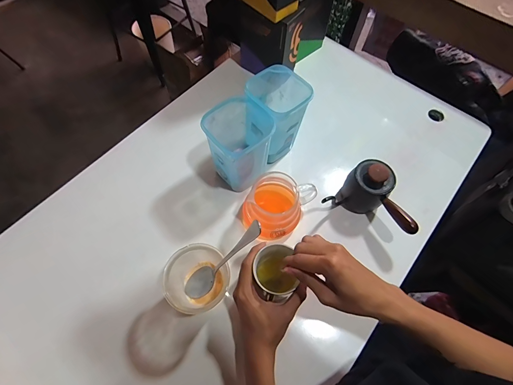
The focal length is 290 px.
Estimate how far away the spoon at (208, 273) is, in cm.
39.4
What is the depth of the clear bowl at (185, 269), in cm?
42.8
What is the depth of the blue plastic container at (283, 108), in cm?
52.8
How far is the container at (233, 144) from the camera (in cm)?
51.0
